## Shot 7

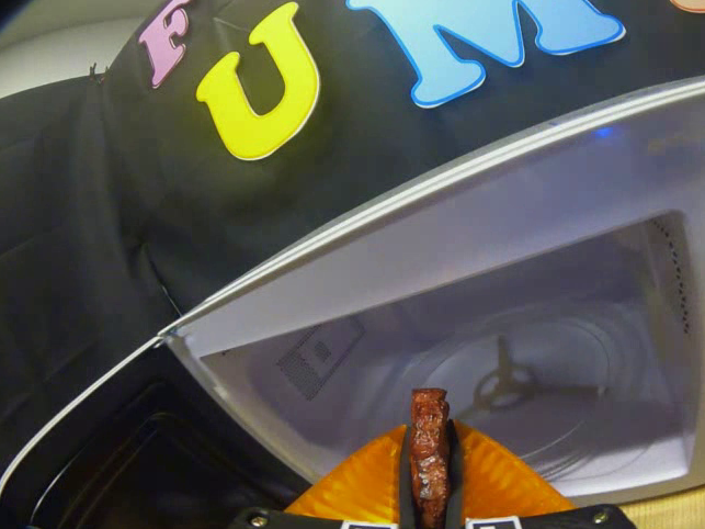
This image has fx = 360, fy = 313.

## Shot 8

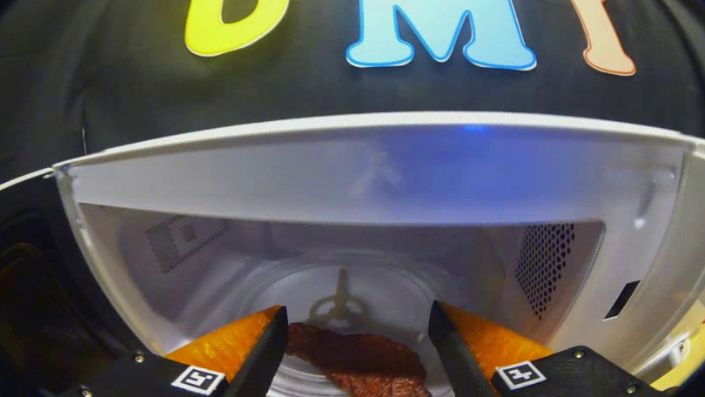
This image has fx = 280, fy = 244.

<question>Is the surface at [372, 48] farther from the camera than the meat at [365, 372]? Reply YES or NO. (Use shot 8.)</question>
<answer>YES</answer>
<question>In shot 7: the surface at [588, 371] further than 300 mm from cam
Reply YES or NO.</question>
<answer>NO</answer>
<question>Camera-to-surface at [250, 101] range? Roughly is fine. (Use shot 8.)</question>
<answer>about 477 mm</answer>
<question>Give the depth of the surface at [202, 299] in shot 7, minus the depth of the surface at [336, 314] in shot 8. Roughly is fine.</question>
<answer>612 mm</answer>
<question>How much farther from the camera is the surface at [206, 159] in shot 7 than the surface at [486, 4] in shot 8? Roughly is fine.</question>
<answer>347 mm</answer>
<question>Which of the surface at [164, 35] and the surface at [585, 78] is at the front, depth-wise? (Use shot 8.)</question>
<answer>the surface at [585, 78]</answer>
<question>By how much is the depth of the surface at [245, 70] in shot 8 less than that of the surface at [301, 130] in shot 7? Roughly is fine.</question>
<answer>105 mm</answer>
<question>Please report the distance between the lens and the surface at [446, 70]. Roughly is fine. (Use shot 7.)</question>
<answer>about 421 mm</answer>
